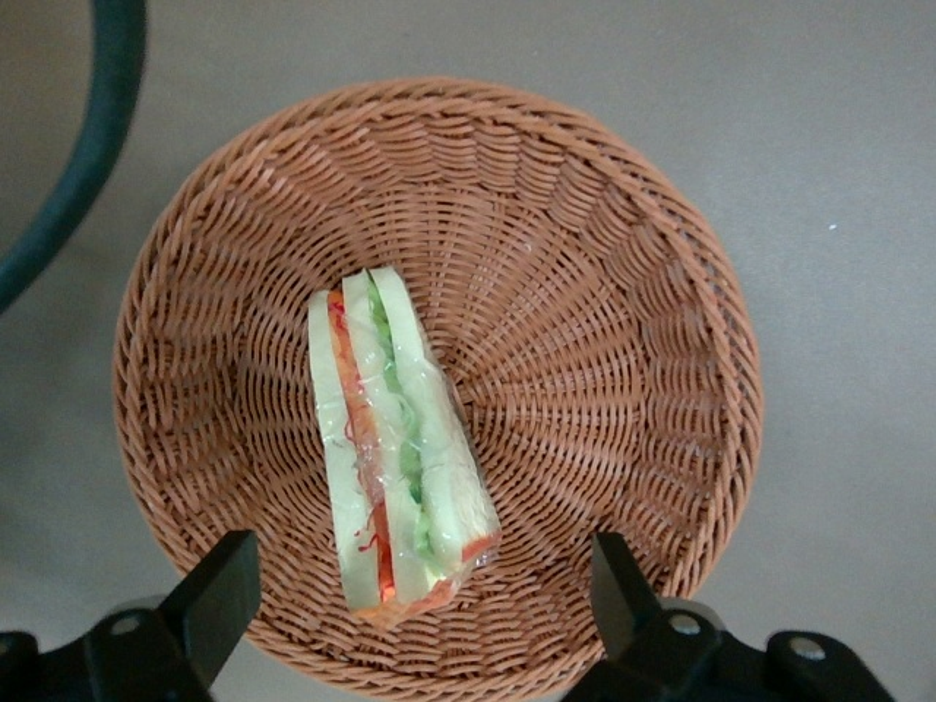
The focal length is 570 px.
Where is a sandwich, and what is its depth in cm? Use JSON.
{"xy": [394, 435], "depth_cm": 21.7}
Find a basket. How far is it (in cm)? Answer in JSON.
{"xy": [628, 293], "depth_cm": 27.3}
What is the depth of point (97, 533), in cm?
34.3
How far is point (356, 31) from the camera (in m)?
0.275
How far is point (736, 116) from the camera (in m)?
0.269
